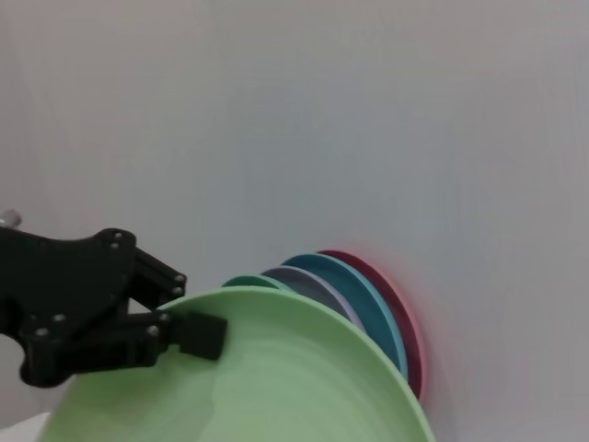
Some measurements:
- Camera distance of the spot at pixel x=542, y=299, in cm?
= 42.3
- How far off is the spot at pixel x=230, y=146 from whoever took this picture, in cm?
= 60.5
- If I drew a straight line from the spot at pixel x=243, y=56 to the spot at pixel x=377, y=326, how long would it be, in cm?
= 29.8
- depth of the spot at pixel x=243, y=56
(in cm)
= 56.6
